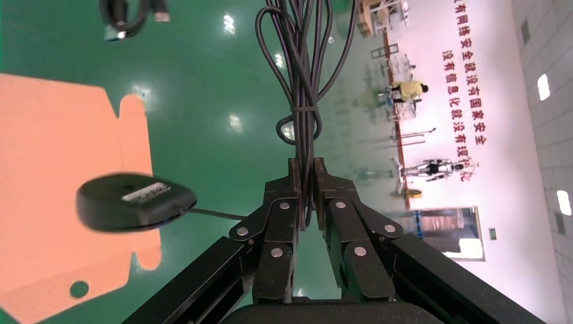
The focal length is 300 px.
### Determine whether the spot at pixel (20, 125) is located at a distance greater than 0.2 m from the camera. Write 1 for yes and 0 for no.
1

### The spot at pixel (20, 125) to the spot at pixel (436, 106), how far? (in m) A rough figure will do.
5.4

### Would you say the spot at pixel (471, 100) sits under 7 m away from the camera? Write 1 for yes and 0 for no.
1

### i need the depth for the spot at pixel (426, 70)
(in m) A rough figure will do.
4.9

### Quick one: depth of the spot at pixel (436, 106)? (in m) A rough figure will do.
4.9

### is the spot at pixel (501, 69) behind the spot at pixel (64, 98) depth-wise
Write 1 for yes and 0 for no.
1

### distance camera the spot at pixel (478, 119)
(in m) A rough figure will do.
4.7

